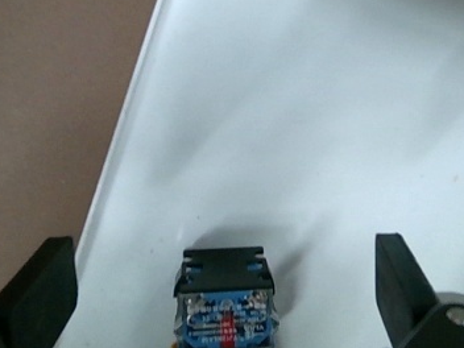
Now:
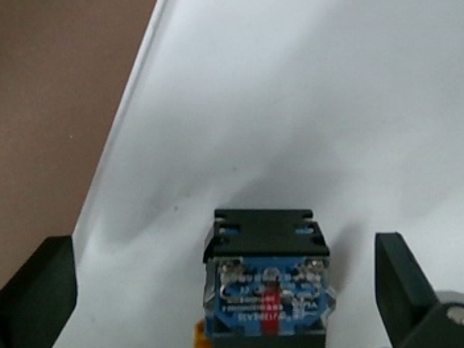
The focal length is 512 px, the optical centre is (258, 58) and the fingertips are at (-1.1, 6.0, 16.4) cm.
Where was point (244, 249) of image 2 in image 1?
[204, 286]
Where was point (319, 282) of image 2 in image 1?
[265, 309]
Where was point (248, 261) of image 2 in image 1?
[207, 296]
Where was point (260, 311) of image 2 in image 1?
[219, 334]
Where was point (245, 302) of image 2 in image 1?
[207, 328]
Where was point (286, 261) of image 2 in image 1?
[238, 294]
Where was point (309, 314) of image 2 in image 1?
[258, 334]
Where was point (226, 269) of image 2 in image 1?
[191, 302]
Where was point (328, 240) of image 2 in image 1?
[274, 273]
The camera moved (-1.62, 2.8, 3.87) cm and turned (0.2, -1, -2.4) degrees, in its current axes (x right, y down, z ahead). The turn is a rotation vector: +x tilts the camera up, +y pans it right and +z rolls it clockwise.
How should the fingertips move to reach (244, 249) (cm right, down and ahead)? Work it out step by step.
Match in image 1: (204, 286)
Lens distortion: small
Corrected for the turn = (204, 286) rotated by (-0.2, 1, 2.4) degrees = (203, 285)
Disparity in x = 203 - 244 = -41 px
Pixels from centre = 203 - 258 = -55 px
Depth = (focal length * move right - pixels from centre * move ahead) / disparity = (512 * (-1.62) - (-55) * 3.87) / (-41) = (-829.44 - (-212.85)) / (-41) = -616.59 / (-41) = 15.0 cm
Right of the camera = (x - centre x) * depth / focal length = (244 - 258) * 15.0 / 512 = -0.4 cm
Down from the camera = (y - centre y) * depth / focal length = (249 - 58) * 15.0 / 512 = 5.6 cm
Offset = (right, down, depth) - fingertips = (-0.4, 5.6, 15.0) - (-1.1, 6.0, 16.4) = (0.7, -0.4, -1.4) cm
Between the fingers? yes
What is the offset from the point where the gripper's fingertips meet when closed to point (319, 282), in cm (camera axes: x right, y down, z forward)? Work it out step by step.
Match in image 1: (265, 309)
Lens distortion: small
Corrected for the turn = (265, 309) rotated by (-0.2, 1, 2.4) degrees = (263, 312)
Disparity in x = 263 - 319 = -56 px
Pixels from centre = 263 - 258 = 5 px
Depth = (focal length * move right - pixels from centre * move ahead) / disparity = (512 * (-1.62) - 5 * 3.87) / (-56) = (-829.44 - 19.35) / (-56) = -848.79 / (-56) = 15.2 cm
Right of the camera = (x - centre x) * depth / focal length = (319 - 258) * 15.2 / 512 = 1.8 cm
Down from the camera = (y - centre y) * depth / focal length = (282 - 58) * 15.2 / 512 = 6.6 cm
Offset = (right, down, depth) - fingertips = (1.8, 6.6, 15.2) - (-1.1, 6.0, 16.4) = (2.9, 0.6, -1.2) cm
Between the fingers? maybe
